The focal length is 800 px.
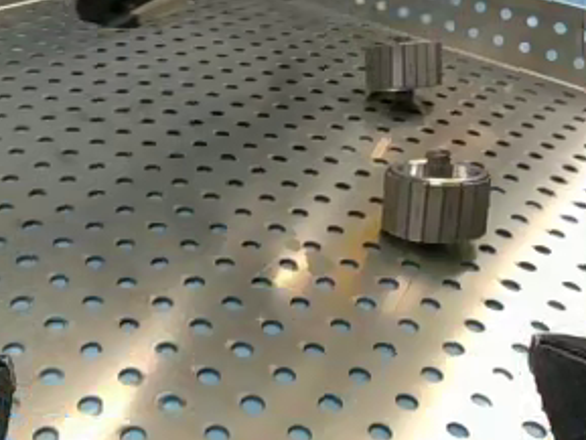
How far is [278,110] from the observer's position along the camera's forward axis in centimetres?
40.5

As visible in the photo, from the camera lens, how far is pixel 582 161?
1.338 ft

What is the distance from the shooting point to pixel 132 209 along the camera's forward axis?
12.25 inches

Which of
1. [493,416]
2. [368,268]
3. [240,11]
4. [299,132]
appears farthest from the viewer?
[240,11]

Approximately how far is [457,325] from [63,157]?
17.4 cm

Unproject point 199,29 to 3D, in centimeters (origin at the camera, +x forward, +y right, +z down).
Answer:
(48.3, -5.7, -11.4)

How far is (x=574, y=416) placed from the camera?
0.100m

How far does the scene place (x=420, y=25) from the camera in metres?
0.524

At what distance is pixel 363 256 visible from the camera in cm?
30.7

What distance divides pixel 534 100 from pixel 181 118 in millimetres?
204

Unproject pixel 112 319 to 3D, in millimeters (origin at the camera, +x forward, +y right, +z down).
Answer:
(256, -59, 32)

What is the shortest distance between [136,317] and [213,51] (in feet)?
0.770

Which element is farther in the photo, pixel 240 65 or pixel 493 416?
pixel 240 65

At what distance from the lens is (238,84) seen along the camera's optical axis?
424mm

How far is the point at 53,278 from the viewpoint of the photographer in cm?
27.1

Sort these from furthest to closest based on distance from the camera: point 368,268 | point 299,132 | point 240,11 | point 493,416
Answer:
point 240,11 → point 299,132 → point 368,268 → point 493,416

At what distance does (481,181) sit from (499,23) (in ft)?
0.742

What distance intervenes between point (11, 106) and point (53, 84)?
0.032 metres

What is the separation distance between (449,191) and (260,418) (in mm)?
116

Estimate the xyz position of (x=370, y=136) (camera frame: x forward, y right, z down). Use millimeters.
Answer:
(395, 36, -40)

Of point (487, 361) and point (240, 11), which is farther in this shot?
point (240, 11)

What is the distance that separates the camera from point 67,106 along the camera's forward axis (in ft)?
1.229

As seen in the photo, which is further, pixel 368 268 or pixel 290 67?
pixel 290 67
